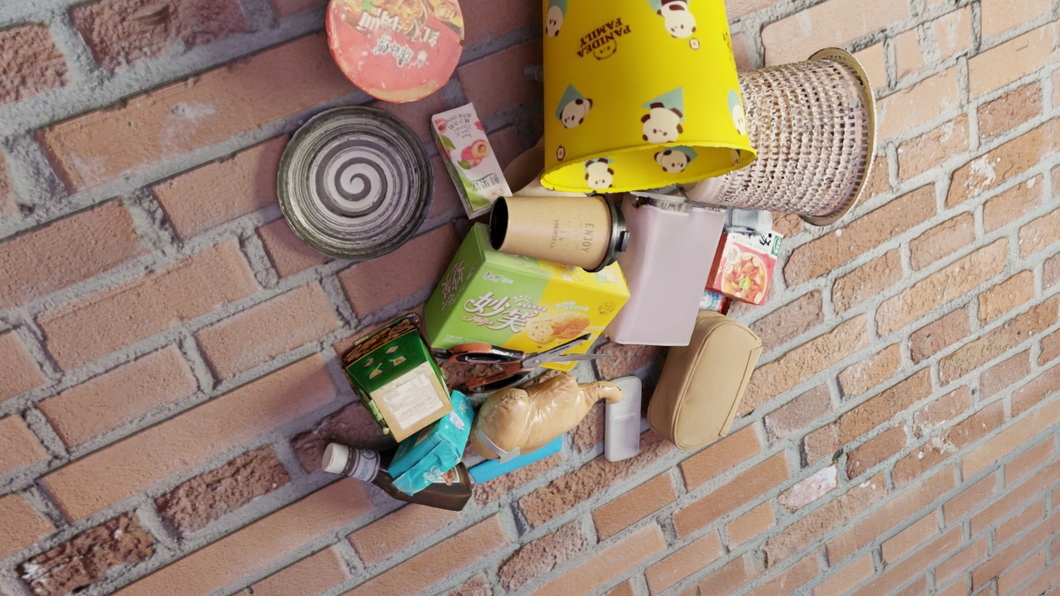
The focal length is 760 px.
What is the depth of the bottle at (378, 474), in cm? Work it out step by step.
Edge pixels: (323, 457), (472, 491)
Actual size parallel to the image plane ≈ 19.8 cm
Size in pixels = √((472 - 323)² + (491 - 457)²) = 153 px
Distance from the camera = focal length × actual size / size in pixels = 760 × 19.8 / 153 = 98.4 cm
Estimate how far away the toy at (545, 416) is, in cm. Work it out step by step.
Edge pixels: (469, 439), (621, 389)
Actual size parallel to the image plane ≈ 21.8 cm
Size in pixels = √((621 - 469)² + (439 - 389)²) = 160 px
Distance from the camera = focal length × actual size / size in pixels = 760 × 21.8 / 160 = 103.5 cm
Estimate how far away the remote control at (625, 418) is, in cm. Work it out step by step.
Edge pixels: (624, 377), (620, 460)
Actual size parallel to the image plane ≈ 12.6 cm
Size in pixels = √((624 - 620)² + (460 - 377)²) = 83 px
Distance from the camera = focal length × actual size / size in pixels = 760 × 12.6 / 83 = 115.4 cm
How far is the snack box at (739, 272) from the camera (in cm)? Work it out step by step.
Edge pixels: (771, 230), (749, 304)
Actual size parallel to the image plane ≈ 11.2 cm
Size in pixels = √((771 - 749)² + (304 - 230)²) = 77 px
Distance from the camera = focal length × actual size / size in pixels = 760 × 11.2 / 77 = 110.5 cm
